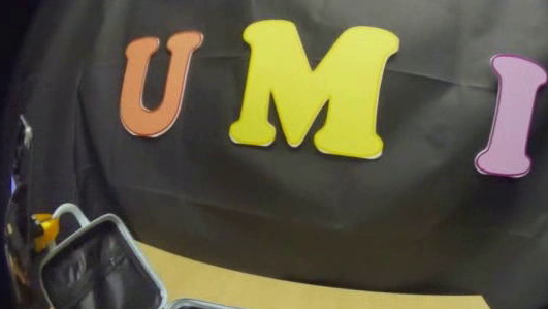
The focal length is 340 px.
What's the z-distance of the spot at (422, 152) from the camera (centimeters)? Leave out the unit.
73.6
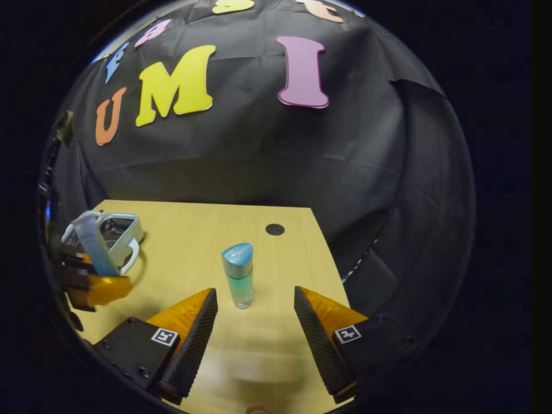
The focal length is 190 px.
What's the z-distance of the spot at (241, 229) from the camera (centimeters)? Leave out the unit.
59.3
